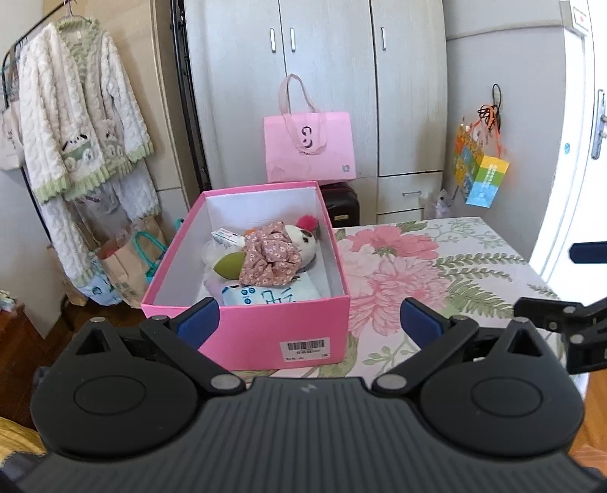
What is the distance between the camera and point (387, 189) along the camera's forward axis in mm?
1225

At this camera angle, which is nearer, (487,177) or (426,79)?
(487,177)

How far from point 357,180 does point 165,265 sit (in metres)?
1.00

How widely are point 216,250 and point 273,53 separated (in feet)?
2.69

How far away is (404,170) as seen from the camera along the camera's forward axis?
118.6cm

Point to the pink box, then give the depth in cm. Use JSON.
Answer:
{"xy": [266, 334], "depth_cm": 25.6}

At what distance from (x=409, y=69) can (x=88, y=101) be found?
1226mm

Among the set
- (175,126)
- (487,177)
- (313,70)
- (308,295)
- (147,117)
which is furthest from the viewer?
(175,126)

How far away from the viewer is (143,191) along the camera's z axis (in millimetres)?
1096

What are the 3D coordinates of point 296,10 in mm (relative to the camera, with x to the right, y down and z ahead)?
(-35, -816, 798)

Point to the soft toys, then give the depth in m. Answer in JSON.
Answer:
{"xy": [271, 252], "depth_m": 0.354}

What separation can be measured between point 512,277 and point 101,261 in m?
1.28

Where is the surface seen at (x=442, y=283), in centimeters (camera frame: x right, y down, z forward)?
(20.9, 7.6, 39.4)

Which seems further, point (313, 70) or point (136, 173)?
point (136, 173)

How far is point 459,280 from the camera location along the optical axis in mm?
394

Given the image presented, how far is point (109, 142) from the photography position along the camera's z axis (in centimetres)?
81.1

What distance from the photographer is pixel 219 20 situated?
30.60 inches

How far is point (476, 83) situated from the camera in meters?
0.83

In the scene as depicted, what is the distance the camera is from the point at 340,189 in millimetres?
1025
